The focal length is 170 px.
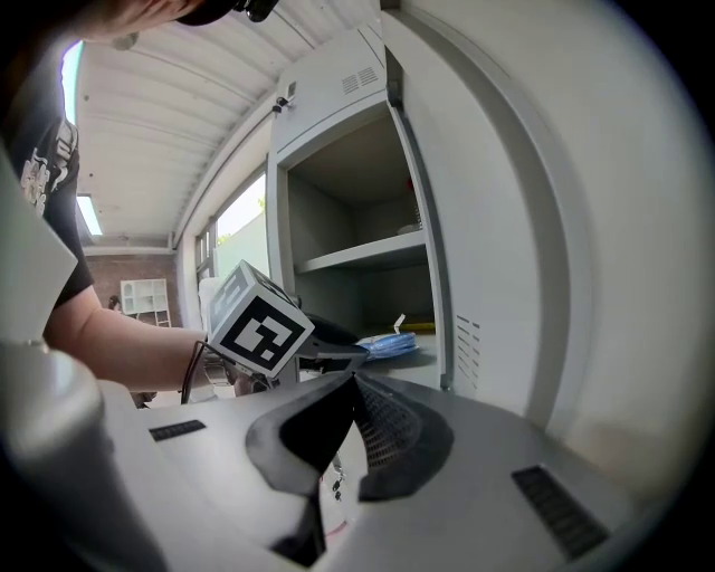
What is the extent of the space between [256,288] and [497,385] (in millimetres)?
161

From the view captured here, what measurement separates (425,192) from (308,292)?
0.275 metres

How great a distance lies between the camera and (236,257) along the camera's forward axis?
1.736 meters

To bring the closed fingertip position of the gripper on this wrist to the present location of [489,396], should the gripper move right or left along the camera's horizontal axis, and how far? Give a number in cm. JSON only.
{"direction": "right", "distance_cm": 7.9}

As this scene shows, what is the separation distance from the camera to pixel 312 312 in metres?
0.343

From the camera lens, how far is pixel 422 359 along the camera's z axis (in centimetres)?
27.6

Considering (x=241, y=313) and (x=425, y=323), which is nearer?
(x=241, y=313)

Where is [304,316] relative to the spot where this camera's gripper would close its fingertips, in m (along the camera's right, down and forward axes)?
(-0.039, -0.028, 0.033)

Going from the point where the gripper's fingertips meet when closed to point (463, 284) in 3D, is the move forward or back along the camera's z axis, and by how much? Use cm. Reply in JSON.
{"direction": "forward", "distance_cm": 2.7}

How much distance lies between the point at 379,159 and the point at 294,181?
198mm

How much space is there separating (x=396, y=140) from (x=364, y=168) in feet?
0.353

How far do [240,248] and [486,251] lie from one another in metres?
2.175

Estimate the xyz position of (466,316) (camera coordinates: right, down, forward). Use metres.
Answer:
(0.095, 0.026, 0.132)

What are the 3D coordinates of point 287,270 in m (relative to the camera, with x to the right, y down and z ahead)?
(-0.129, -0.031, 0.296)

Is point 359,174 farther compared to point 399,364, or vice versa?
point 359,174

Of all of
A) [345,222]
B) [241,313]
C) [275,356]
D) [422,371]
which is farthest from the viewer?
[345,222]

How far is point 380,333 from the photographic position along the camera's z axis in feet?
1.572

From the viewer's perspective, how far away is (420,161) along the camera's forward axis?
16.9cm

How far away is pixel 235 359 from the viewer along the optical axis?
113mm

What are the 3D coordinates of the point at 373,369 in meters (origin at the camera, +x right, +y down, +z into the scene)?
(0.026, 0.134, 0.260)

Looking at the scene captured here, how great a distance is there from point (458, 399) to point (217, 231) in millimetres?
3172

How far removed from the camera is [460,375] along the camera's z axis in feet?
0.491

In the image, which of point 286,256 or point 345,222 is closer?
point 286,256

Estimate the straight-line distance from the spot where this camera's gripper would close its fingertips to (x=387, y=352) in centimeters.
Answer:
15.1

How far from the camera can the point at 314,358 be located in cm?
16.5

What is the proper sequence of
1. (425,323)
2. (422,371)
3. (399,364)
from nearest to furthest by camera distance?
(422,371) < (399,364) < (425,323)

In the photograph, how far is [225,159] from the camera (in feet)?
4.371
